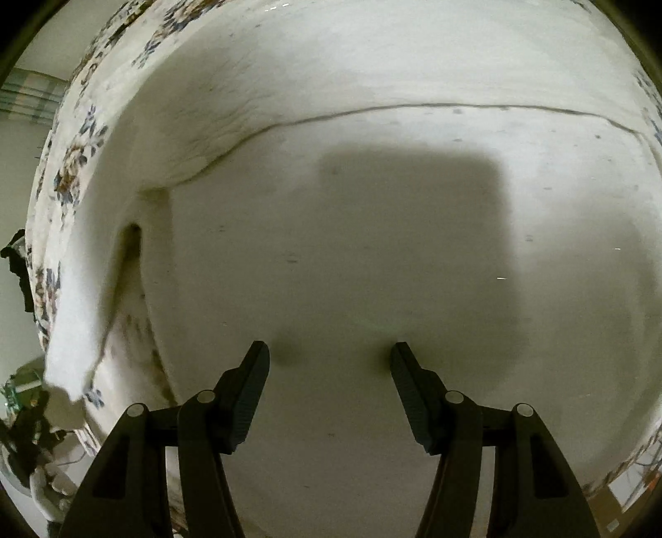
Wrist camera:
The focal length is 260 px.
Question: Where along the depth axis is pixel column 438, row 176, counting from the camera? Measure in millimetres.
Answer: Estimated at 96 mm.

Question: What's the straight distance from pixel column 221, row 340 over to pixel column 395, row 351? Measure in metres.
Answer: The distance is about 0.087 m.

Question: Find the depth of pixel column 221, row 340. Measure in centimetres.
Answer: Around 12.4 cm.

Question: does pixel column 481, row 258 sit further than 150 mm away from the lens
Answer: No

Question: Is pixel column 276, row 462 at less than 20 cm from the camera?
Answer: Yes

